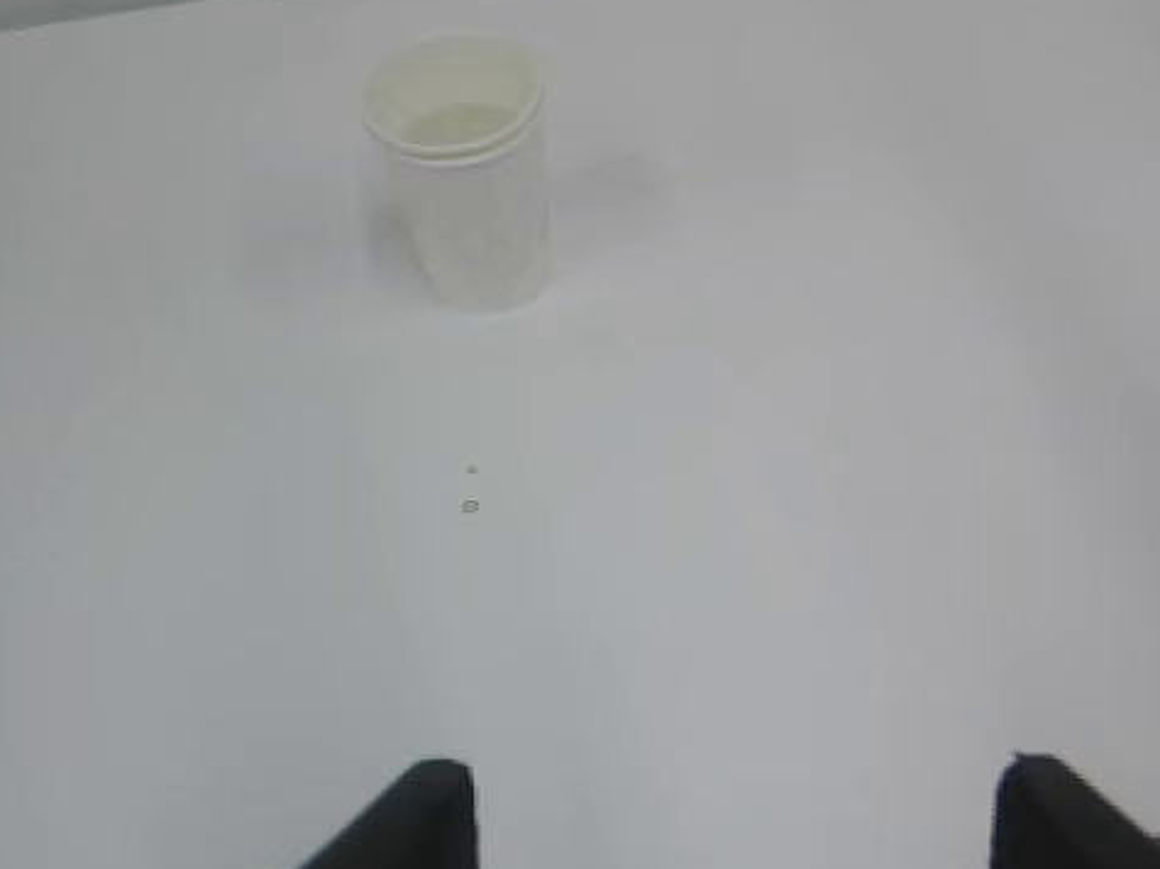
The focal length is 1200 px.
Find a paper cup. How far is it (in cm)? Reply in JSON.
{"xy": [455, 106], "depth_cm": 49.1}
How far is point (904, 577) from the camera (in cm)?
42.0
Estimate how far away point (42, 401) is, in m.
0.479
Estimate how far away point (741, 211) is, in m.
0.541
